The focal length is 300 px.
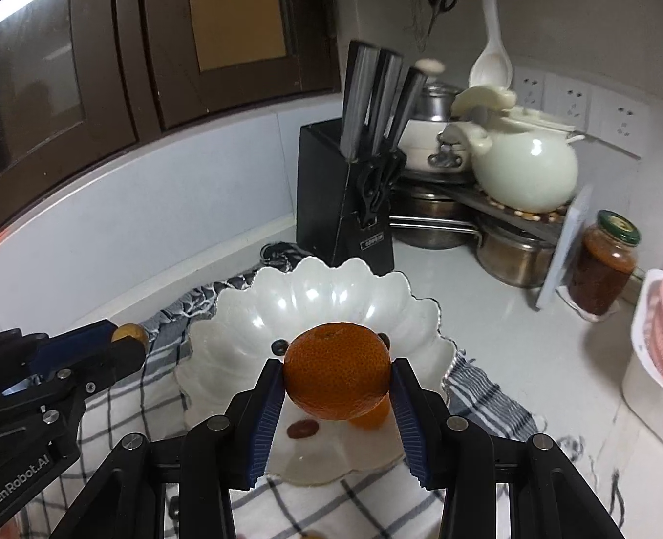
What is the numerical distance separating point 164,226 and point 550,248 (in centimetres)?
56.7

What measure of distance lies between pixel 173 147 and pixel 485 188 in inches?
17.37

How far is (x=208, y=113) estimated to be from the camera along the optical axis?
1.392ft

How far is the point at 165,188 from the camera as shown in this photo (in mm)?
385

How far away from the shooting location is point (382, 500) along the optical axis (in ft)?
0.689

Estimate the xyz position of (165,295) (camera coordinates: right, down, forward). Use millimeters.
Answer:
(-271, 39, 437)

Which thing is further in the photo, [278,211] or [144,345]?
[278,211]

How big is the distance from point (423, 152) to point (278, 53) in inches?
12.70

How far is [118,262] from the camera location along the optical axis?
0.382 m

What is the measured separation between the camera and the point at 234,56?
0.401m

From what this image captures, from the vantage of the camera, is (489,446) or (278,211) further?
(278,211)

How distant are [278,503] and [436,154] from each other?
1.610 ft

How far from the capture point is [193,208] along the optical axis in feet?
1.403

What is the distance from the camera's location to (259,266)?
501 millimetres

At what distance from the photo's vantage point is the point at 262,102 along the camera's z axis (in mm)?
469

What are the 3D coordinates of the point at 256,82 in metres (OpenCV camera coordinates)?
(-0.131, -0.329, 0.443)

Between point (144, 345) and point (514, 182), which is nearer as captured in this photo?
point (144, 345)

